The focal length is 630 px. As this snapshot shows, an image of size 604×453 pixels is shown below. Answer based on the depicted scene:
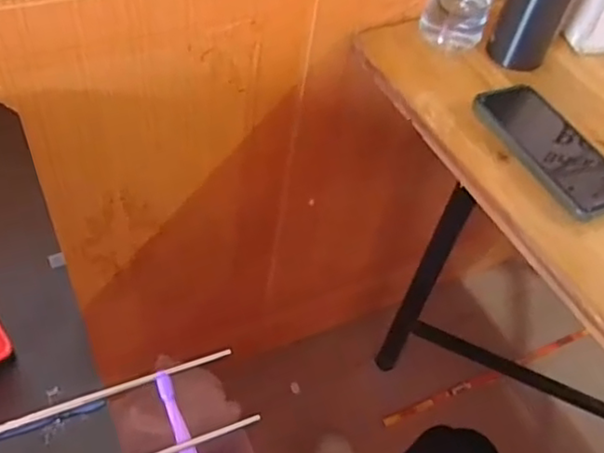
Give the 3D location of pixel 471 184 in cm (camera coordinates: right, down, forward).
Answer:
(15.7, -3.8, 59.0)

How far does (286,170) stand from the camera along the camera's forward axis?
2.768 ft

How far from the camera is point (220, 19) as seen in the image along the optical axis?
61.7 centimetres

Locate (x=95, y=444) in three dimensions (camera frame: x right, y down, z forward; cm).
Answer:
(-12.1, 12.8, 35.8)

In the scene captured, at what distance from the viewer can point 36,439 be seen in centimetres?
35.0

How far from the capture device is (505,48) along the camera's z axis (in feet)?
2.30

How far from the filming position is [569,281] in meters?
0.52

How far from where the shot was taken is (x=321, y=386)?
124.5 cm

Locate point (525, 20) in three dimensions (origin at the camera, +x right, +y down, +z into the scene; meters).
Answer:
(0.233, -0.214, 0.672)

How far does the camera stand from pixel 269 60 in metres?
0.69

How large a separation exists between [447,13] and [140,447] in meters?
0.76

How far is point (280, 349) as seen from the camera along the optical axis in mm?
1196

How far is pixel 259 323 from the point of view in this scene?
1.13m
